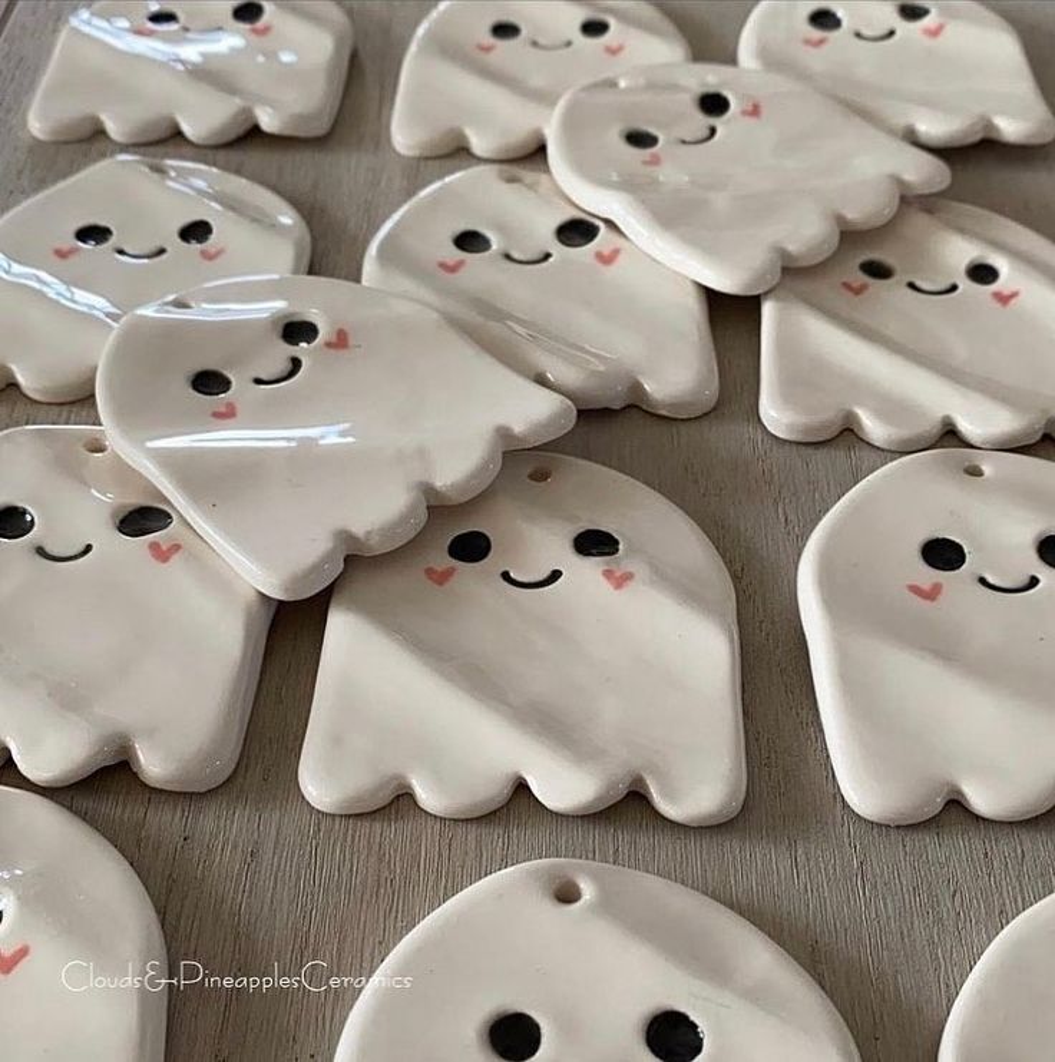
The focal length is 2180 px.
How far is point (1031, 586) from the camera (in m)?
0.353
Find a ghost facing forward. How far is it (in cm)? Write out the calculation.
Position in the image: (536, 659)
Endpoints: (317, 694), (734, 625)
Span in the image = sqrt((734 - 317)^2 + (694 - 625)^2) = 423 px
Real span: about 6.6 cm
Distance = focal length * real span / span in the image = 2180 * 6.6 / 423 = 34.0 cm
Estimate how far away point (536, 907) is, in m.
0.313
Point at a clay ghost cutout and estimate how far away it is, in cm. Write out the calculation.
Position in the image: (592, 976)
Endpoints: (377, 972), (820, 989)
Span in the image = sqrt((820 - 377)^2 + (989 - 972)^2) = 443 px
Real span: about 6.2 cm
Distance = focal length * real span / span in the image = 2180 * 6.2 / 443 = 30.5 cm
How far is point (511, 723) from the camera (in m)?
0.335
